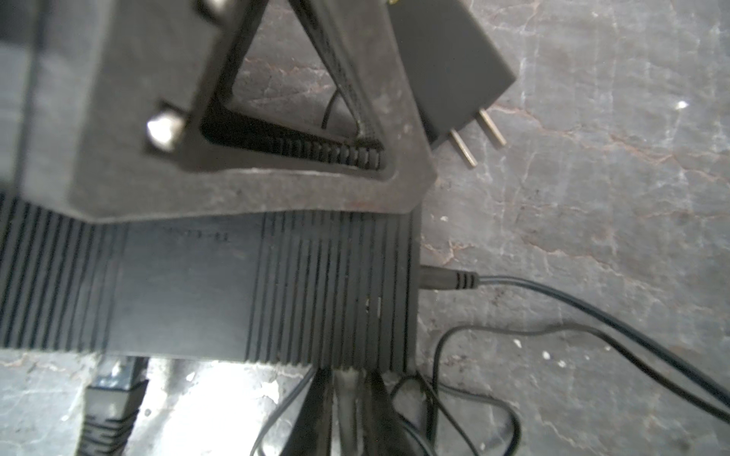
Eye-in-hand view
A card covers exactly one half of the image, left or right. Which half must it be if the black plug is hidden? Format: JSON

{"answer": "left"}

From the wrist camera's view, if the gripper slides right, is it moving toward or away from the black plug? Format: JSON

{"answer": "away from"}

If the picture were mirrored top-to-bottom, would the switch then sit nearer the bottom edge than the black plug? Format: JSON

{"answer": "yes"}

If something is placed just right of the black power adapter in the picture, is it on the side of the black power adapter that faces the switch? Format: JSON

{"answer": "no"}

